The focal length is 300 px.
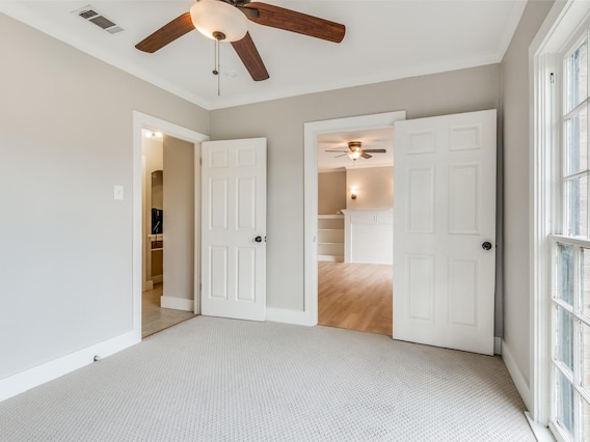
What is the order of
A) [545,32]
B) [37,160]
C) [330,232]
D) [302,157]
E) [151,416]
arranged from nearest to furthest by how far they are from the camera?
[545,32], [151,416], [37,160], [302,157], [330,232]

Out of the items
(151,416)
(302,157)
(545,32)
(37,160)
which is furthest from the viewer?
(302,157)

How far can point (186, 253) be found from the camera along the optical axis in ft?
12.1

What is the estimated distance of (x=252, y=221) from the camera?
323 centimetres

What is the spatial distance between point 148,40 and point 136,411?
88.4 inches

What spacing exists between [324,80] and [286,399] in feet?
9.03

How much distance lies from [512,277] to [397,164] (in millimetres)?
1268

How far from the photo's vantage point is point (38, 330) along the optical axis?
82.3 inches

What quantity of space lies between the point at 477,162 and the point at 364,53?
129 cm

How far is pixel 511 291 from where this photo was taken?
2095mm

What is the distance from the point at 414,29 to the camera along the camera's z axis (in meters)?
2.11

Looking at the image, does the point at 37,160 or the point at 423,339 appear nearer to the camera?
the point at 37,160

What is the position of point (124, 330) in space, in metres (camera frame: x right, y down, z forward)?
(-1.47, 0.95, 2.65)

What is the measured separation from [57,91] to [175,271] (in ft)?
7.26

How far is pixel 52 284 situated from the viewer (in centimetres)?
216

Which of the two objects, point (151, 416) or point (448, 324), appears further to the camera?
point (448, 324)

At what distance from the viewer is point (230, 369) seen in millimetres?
2191

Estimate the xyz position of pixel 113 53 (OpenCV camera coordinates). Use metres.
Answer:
(-1.48, -1.37, 2.51)

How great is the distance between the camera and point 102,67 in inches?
97.6

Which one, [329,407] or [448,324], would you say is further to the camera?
[448,324]

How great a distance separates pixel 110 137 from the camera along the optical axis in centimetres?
254

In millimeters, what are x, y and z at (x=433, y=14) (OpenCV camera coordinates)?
(933, -1389, 1941)

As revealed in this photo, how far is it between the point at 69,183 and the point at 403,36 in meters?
2.71
